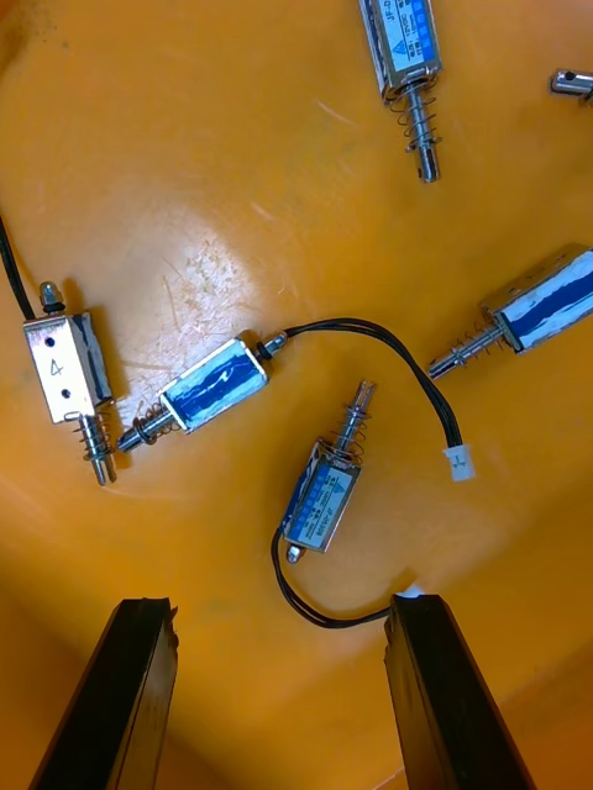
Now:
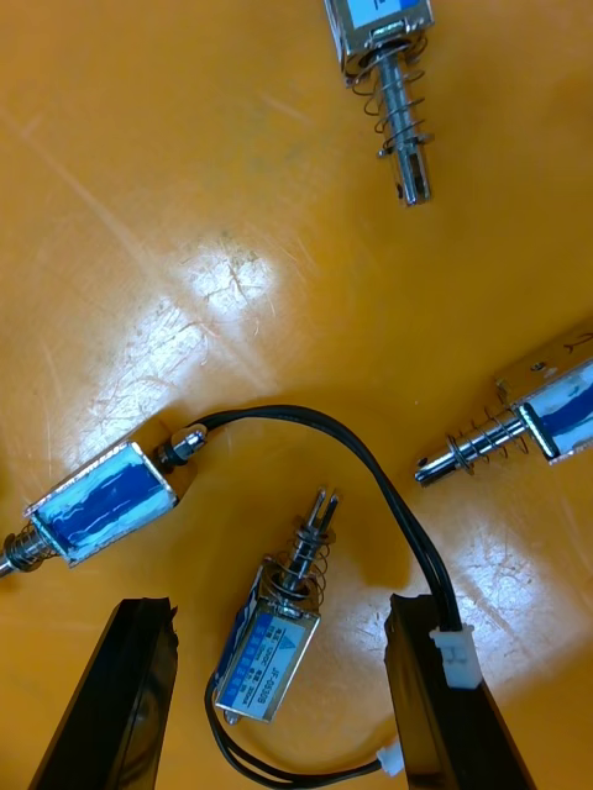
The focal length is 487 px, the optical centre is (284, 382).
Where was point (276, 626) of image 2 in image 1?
[331, 475]
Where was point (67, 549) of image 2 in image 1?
[185, 421]
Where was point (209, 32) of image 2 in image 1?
[294, 68]
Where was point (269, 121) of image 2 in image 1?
[332, 127]
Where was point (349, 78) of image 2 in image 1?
[387, 101]
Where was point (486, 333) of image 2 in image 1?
[474, 272]
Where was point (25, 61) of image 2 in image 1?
[168, 83]
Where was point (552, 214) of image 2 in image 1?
[517, 191]
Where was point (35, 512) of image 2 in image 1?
[163, 393]
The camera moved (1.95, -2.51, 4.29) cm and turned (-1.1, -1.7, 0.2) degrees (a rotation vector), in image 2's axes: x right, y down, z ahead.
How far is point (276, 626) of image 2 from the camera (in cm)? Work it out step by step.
Same point in image 1: (331, 475)
Lens distortion: small
Corrected for the turn = (331, 475) rotated by (1.1, 1.7, -0.2) degrees = (346, 465)
Disparity in y = 465 - 626 = -161 px
Pixels from centre = 465 - 382 = 83 px
Depth = (focal length · move down - pixels from centre · move ahead) / disparity = (487 · (-2.51) - 83 · 4.29) / (-161) = (-1222.37 - 356.07) / (-161) = -1578.44 / (-161) = 9.8 cm
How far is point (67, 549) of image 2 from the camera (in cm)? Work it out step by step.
Same point in image 1: (185, 421)
Lens distortion: small
Corrected for the turn = (185, 421) rotated by (1.1, 1.7, -0.2) degrees = (200, 412)
Disparity in y = 412 - 549 = -137 px
Pixels from centre = 412 - 382 = 30 px
Depth = (focal length · move down - pixels from centre · move ahead) / disparity = (487 · (-2.51) - 30 · 4.29) / (-137) = (-1222.37 - 128.7) / (-137) = -1351.07 / (-137) = 9.9 cm
